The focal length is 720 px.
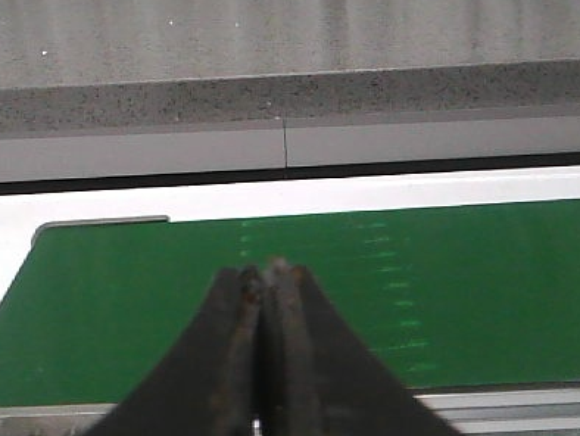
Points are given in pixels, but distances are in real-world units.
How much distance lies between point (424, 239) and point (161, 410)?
0.332 metres

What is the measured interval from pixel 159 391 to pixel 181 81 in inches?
20.63

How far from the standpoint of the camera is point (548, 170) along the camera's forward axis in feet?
2.061

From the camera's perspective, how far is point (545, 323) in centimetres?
32.8

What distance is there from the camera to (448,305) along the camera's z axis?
1.125 feet

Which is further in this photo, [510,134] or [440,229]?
[510,134]

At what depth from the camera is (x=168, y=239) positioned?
0.409 m

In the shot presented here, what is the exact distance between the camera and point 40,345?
1.081ft

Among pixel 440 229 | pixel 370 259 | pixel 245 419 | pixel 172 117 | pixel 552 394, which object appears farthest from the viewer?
pixel 172 117

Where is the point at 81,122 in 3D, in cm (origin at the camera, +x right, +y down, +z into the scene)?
(-17.6, -8.0, 59.9)

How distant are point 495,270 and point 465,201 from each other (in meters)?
0.222

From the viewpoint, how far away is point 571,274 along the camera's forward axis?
360 mm

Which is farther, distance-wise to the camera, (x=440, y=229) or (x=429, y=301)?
(x=440, y=229)

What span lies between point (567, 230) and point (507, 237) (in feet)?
0.112

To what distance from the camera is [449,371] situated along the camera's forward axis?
0.301 metres

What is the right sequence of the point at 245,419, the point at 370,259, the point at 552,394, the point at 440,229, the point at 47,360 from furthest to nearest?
the point at 440,229, the point at 370,259, the point at 47,360, the point at 552,394, the point at 245,419

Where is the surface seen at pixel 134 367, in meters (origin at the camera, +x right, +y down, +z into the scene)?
(-0.066, 0.063, 0.313)

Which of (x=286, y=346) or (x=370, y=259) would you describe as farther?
(x=370, y=259)

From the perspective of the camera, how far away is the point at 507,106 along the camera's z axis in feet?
1.984

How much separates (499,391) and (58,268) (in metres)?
0.229

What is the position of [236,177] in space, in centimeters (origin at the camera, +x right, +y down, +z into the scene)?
(-4.8, -3.6, 63.7)

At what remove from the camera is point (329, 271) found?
374 mm
